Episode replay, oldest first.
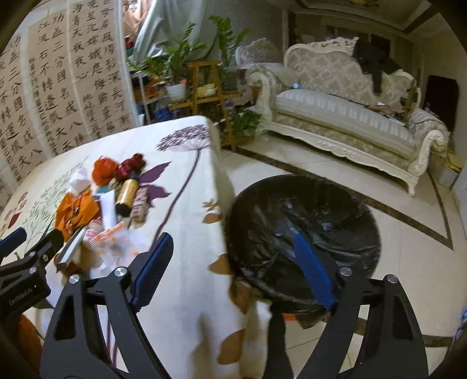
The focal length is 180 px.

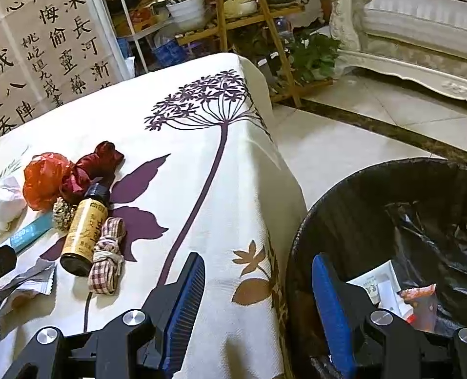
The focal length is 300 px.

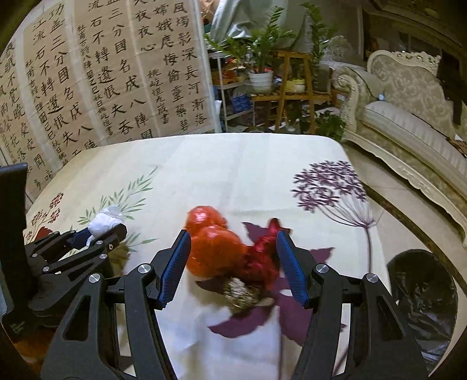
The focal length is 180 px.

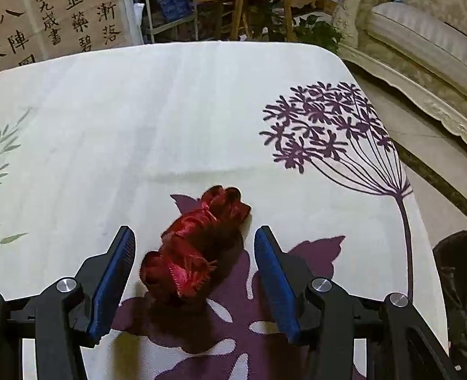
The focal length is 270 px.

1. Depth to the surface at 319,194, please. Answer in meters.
0.160 m
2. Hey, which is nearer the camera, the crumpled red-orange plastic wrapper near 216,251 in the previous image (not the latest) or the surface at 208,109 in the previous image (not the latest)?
The crumpled red-orange plastic wrapper near 216,251 in the previous image (not the latest)
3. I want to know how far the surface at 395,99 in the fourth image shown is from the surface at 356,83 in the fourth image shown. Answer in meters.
1.363 m
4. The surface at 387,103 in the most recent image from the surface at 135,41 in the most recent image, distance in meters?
1.266 m
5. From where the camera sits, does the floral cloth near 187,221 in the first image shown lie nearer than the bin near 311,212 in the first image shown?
Yes
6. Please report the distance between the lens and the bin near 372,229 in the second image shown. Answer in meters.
0.288 m
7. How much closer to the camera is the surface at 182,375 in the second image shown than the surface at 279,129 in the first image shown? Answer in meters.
1.423 m
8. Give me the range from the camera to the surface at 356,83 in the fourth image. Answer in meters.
0.236 m
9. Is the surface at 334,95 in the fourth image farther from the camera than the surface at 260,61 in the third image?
No
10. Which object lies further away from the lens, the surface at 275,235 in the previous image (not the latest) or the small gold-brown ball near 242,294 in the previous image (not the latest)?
The surface at 275,235 in the previous image (not the latest)
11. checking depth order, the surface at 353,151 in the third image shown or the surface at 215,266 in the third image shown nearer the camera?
The surface at 215,266 in the third image shown
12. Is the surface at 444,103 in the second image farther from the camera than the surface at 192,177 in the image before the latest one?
Yes
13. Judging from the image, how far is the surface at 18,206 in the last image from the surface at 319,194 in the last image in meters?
0.200 m
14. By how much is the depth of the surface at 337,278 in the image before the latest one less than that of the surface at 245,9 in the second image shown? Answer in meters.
1.012 m
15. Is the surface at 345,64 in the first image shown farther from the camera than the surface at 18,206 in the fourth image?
Yes
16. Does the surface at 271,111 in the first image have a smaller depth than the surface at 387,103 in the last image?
No
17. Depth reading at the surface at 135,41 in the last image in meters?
0.866 m
